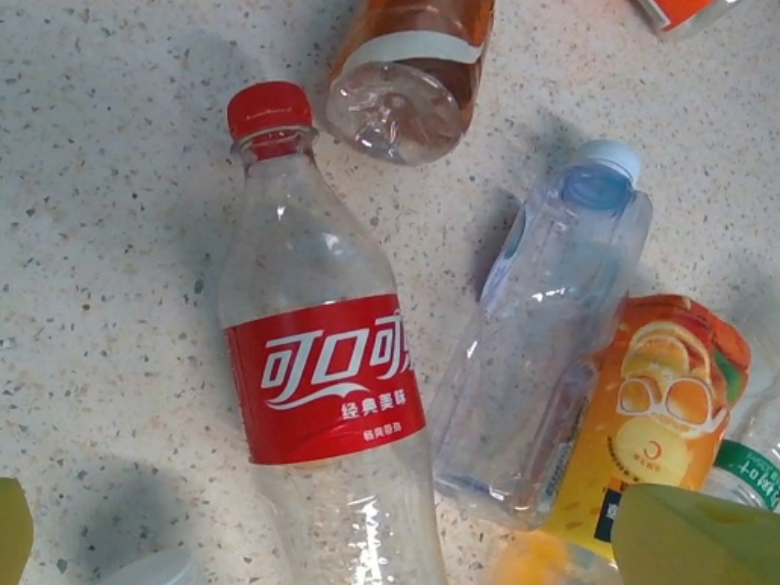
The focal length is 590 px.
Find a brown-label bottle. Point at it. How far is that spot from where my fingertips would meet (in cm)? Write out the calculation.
Where the fingertips would meet: pixel (319, 512), depth ≈ 9.3 cm
Brown-label bottle: pixel (405, 81), depth ≈ 20.9 cm
Forward = object depth - fingertip depth = 20.9 - 9.3 = 11.6 cm
Right of the fingertips ≈ 3.2 cm
Down from the fingertips ≈ -11.1 cm
Total distance = √(forward² + right² + down²) = √(11.6² + 3.2² + (-11.1)²) = 16.4 cm
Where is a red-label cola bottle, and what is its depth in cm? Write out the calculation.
Location: (309, 305)
Edge pixels: (240, 398), (410, 361)
Size in the image = √((410 - 240)² + (398 - 361)²) = 174 px
True size ≈ 5.6 cm
Depth = focal length × true size / size in the image = 590 × 5.6 / 174 = 19.0 cm
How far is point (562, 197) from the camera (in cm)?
28.1
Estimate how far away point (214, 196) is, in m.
0.23
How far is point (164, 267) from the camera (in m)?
0.22
